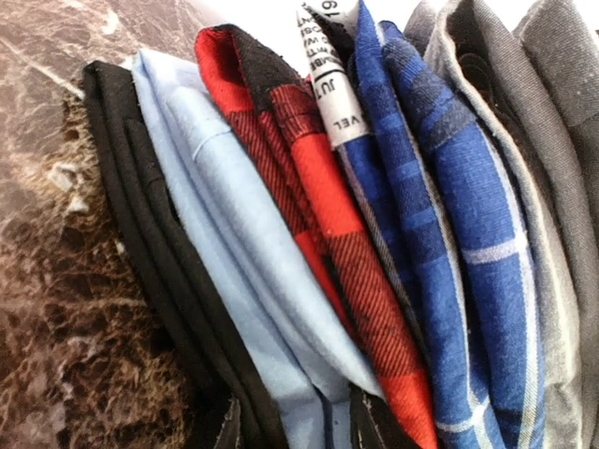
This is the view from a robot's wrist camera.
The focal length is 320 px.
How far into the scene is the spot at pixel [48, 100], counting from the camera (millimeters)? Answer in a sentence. Seen from the camera, the spot at pixel [48, 100] lies at a depth of 77 millimeters.
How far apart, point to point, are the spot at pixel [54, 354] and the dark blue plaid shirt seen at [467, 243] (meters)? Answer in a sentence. The distance separating the spot at pixel [54, 354] and the dark blue plaid shirt seen at [467, 243] is roughly 0.102 meters.
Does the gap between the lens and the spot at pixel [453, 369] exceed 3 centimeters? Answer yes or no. yes
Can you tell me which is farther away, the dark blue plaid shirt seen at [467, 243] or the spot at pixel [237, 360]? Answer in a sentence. Of the two, the dark blue plaid shirt seen at [467, 243] and the spot at pixel [237, 360], the farther is the spot at pixel [237, 360].
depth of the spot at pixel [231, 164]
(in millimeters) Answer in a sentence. Relative to the camera, the spot at pixel [231, 164] sits at a depth of 83 millimeters.
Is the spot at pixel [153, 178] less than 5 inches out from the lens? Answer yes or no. yes
